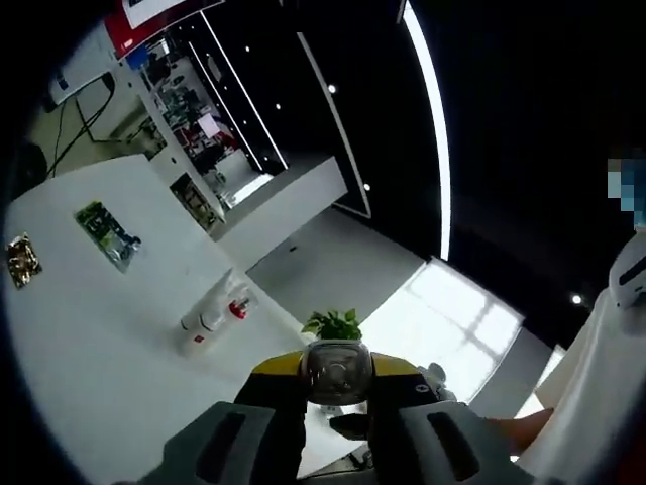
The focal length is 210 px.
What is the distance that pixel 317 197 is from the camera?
3.143m

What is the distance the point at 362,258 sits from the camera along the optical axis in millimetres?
3333

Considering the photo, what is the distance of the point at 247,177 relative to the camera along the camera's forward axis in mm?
5486

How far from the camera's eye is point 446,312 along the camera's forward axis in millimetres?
2430

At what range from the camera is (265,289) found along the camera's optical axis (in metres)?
3.461

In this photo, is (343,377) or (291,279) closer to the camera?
(343,377)

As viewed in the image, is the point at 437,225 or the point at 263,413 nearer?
the point at 263,413

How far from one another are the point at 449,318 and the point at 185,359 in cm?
279.4

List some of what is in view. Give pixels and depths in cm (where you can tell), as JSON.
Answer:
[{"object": "red cap", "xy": [238, 309], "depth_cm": 36.6}, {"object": "green plant", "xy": [333, 323], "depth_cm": 118.8}, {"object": "clear cap", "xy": [336, 370]}, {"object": "white table", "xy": [91, 344]}]

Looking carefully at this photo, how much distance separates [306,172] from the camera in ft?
9.416

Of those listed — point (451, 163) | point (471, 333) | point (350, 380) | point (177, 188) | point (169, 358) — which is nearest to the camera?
point (350, 380)

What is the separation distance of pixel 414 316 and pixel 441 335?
0.450 meters

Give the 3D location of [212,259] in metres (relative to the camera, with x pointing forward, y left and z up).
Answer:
(0.857, 0.547, -0.013)

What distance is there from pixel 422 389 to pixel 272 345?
2.621 ft

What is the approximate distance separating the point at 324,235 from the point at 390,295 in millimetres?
1665

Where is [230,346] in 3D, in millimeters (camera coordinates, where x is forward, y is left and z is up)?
(468, 263, -230)

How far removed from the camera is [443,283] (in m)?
2.692

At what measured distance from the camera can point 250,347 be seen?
0.577 m
